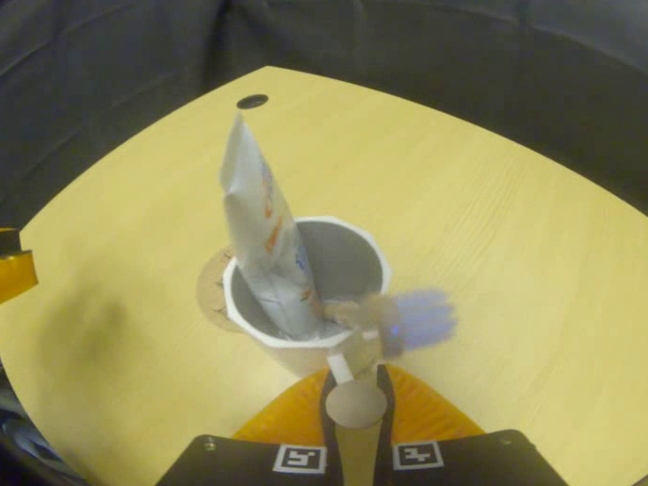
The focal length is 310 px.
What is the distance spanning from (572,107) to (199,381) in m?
0.569

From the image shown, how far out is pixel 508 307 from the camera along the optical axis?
0.210 m

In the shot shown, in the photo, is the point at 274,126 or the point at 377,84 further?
the point at 377,84

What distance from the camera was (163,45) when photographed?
605 mm

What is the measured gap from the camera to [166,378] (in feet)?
0.685

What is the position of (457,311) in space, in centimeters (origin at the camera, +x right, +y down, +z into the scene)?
(10.2, 5.9, 21.7)

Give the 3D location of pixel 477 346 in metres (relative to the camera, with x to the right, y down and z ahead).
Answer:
(0.111, 0.085, 0.195)

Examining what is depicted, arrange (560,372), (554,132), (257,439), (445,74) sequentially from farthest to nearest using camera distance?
(445,74)
(554,132)
(560,372)
(257,439)

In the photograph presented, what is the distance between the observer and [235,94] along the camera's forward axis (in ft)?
1.765

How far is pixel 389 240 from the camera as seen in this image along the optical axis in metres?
0.272

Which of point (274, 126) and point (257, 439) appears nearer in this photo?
point (257, 439)

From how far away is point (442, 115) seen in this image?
41.7cm

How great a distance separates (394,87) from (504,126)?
230 millimetres

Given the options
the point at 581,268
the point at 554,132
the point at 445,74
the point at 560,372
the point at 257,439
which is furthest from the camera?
the point at 445,74

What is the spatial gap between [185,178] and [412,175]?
289 mm

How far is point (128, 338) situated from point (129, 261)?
104 mm

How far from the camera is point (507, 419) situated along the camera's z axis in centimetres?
15.2

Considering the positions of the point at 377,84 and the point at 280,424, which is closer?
the point at 280,424

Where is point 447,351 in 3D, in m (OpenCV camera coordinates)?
(0.088, 0.088, 0.197)

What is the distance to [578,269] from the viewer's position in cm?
21.5

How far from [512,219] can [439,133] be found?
0.187m

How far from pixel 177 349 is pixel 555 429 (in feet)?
1.002

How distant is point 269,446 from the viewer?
0.231ft
